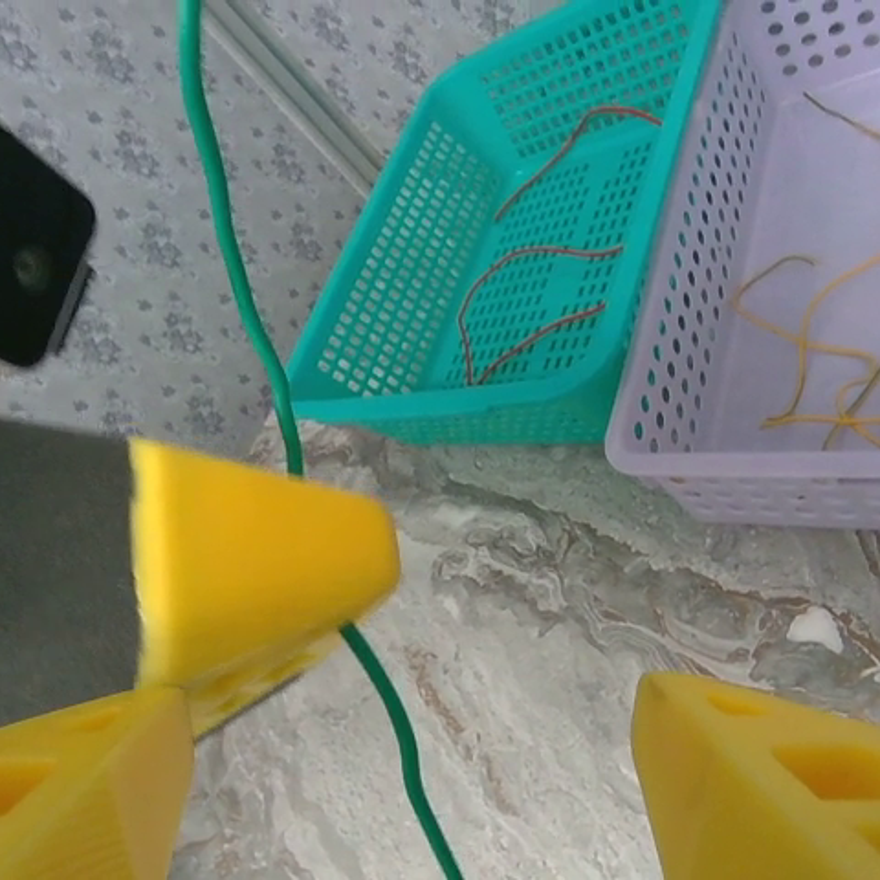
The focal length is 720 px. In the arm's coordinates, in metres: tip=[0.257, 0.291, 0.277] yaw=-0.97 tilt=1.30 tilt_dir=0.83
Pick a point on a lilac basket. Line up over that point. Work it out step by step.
Lilac basket: pixel (693, 275)
Where the gripper would land: below the image
Offset right in the image ≈ 0.043 m
Offset up in the image ≈ 0.286 m
Image right, in the arm's axes = (cos(yaw), sin(yaw)) = (cos(-0.97), sin(-0.97)) = (0.565, -0.825)
Image up, in the arm's axes = (-sin(yaw), cos(yaw)) = (0.825, 0.565)
Move = offset right * image right + offset up * image up = 0.043 * (0.565, -0.825) + 0.286 * (0.825, 0.565) = (0.260, 0.126) m
New position = tip + move = (0.257, 0.291) + (0.260, 0.126) = (0.517, 0.417) m
Length of the move = sqrt(0.260^2 + 0.126^2) = 0.289 m
Lined up to begin with (within 0.02 m)? 0.289 >= 0.02, so no
